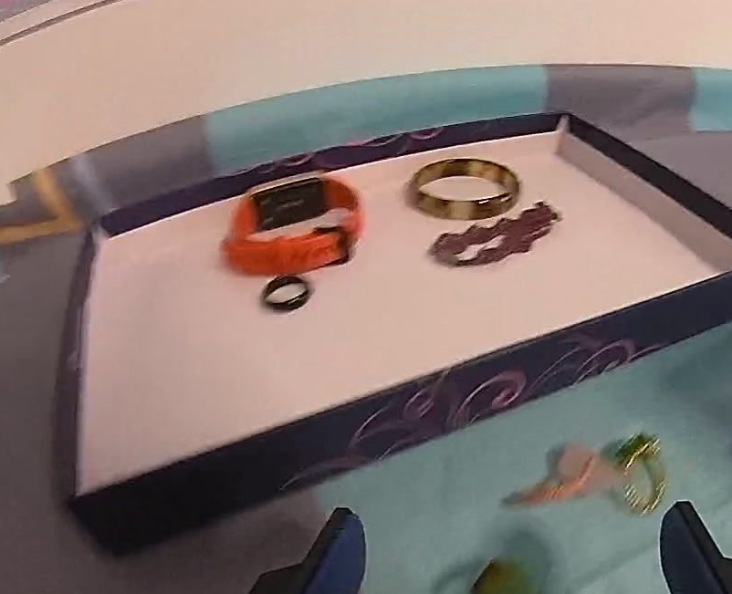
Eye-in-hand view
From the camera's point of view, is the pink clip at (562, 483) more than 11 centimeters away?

Yes

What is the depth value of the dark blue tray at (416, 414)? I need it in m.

0.167 meters

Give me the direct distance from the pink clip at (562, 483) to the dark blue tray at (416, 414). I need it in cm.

5.0 centimeters

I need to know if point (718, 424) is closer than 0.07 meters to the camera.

No

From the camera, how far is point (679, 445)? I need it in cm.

16.1 centimeters

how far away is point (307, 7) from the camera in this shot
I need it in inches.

13.6 inches

